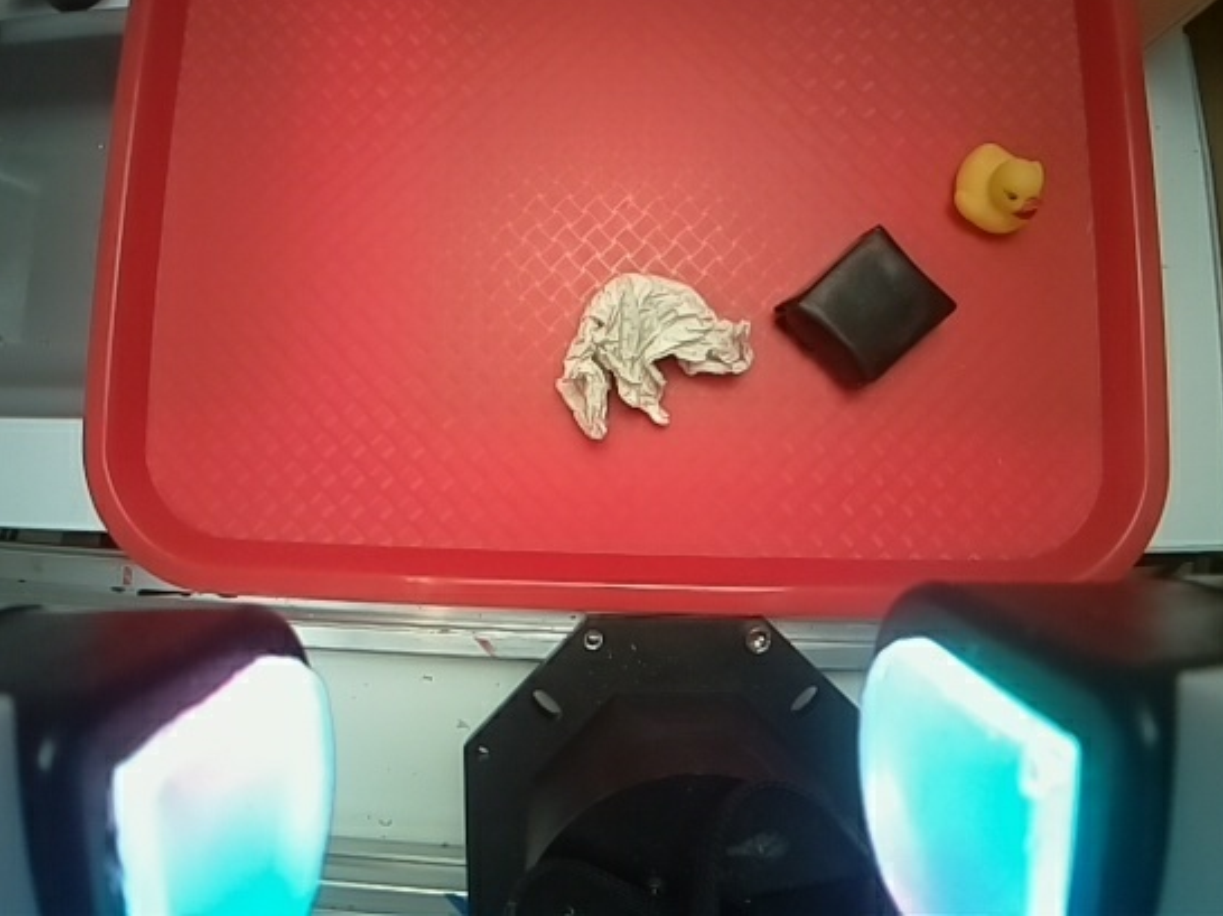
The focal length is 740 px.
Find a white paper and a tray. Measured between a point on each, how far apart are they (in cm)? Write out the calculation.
White paper: pixel (641, 348), depth ≈ 31.2 cm
Tray: pixel (341, 538), depth ≈ 31.7 cm
Difference in the image plane ≈ 15.2 cm
Depth difference = 31.7 − 31.2 = 0.5 cm
Total distance = √(difference in the image plane² + depth difference²) = √(15.2² + 0.5²) = 15.2 cm
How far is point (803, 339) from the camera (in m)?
0.314
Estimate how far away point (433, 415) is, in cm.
32.0
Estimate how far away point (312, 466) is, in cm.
32.0
